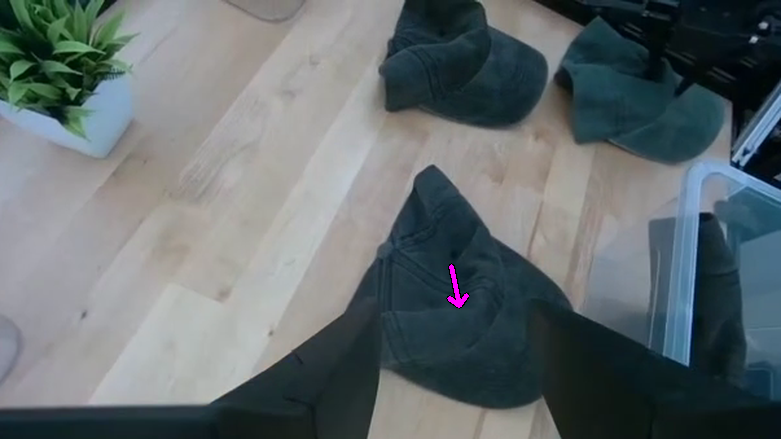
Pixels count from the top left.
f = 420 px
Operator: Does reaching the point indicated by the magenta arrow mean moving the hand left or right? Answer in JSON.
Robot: {"value": "right"}
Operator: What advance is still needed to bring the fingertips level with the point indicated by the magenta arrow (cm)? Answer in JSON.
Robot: {"value_cm": 19}
